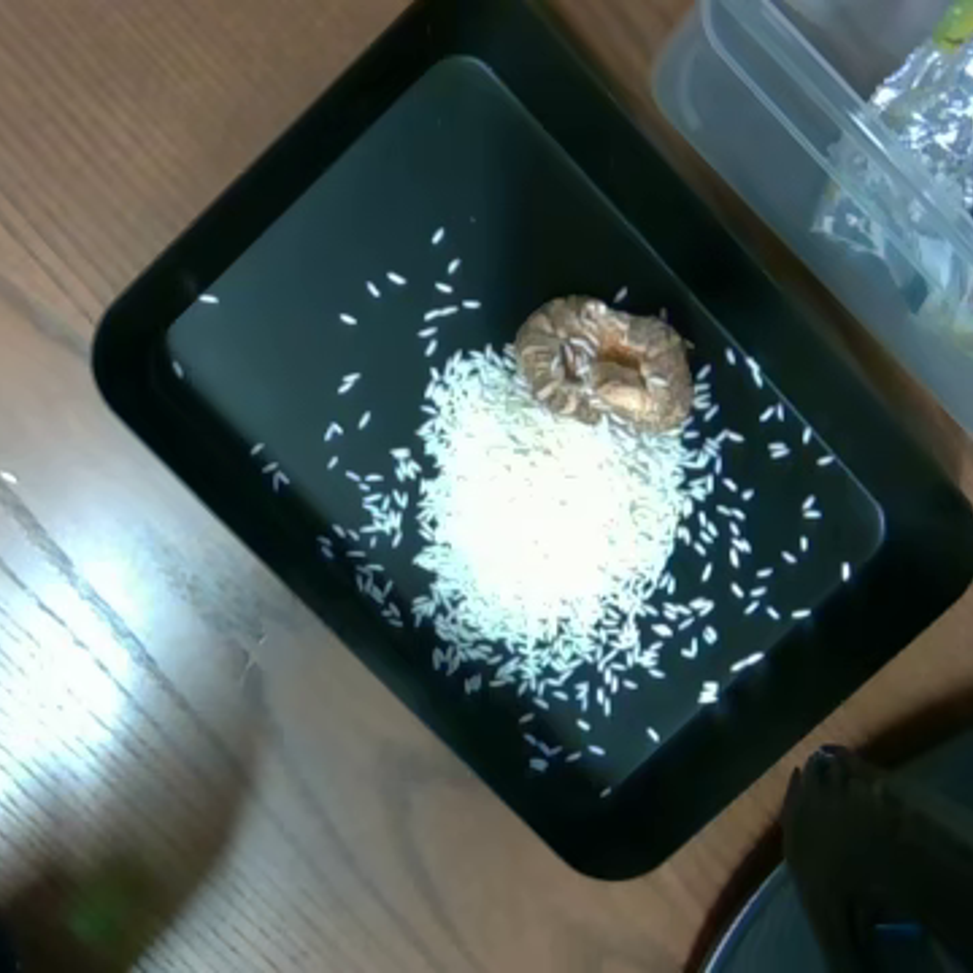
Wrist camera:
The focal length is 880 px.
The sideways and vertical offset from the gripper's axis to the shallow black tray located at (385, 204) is 0.3 cm right and 2.5 cm up.
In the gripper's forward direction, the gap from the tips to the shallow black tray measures 25.8 cm.
